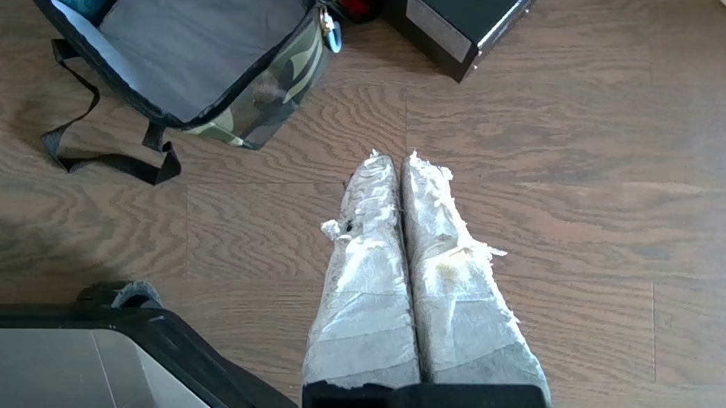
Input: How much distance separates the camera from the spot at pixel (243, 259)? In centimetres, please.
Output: It's about 59.4cm away.
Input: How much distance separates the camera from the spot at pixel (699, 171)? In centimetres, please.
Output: It's about 56.6cm away.
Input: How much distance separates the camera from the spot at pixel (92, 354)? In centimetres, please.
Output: It's about 35.0cm away.
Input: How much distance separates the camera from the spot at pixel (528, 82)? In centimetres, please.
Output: It's about 58.1cm away.
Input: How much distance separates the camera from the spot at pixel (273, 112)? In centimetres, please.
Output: It's about 53.1cm away.
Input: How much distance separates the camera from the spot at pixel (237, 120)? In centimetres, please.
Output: It's about 47.9cm away.
